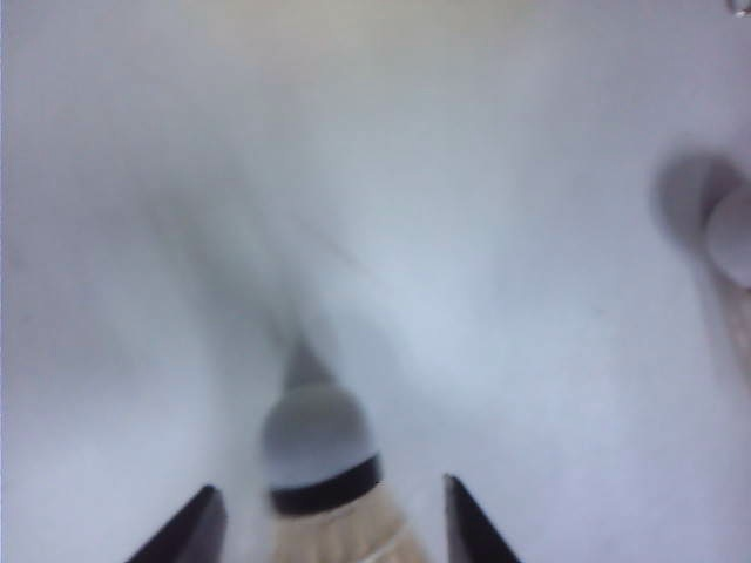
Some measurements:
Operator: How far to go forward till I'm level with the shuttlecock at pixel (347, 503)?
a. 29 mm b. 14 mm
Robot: b
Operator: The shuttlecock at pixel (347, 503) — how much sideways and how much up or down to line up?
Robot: Right 1 mm and down 20 mm
